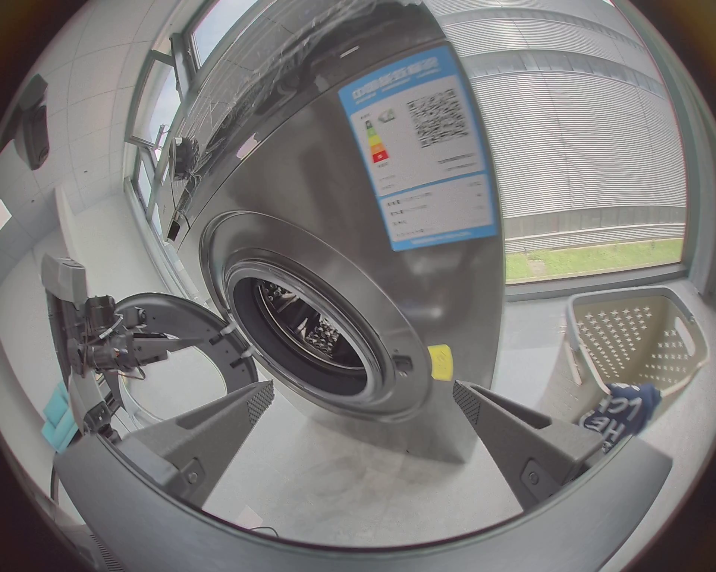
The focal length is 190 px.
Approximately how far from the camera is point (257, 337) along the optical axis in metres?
0.392

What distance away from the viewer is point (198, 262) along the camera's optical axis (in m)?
0.305

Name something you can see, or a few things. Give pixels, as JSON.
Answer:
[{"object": "basket", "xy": [575, 328]}]

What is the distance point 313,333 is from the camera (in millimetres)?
515

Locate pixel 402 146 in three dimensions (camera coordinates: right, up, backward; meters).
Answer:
(0.024, 0.078, -0.092)

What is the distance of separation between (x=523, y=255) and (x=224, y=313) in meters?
1.140

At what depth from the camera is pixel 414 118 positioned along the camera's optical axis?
81mm

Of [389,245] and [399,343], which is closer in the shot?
[389,245]

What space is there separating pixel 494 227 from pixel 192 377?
54.3cm

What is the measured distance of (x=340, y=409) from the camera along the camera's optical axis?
396 millimetres

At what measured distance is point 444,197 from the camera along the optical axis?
9.9cm

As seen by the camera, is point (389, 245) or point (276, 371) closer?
point (389, 245)

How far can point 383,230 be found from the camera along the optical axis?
0.127 meters

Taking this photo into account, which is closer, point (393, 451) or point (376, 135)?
point (376, 135)

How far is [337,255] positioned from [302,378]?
1.174 ft

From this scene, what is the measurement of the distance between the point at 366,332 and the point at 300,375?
0.961 ft

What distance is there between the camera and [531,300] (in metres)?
0.726

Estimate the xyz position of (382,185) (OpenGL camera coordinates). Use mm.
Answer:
(14, 61, -110)
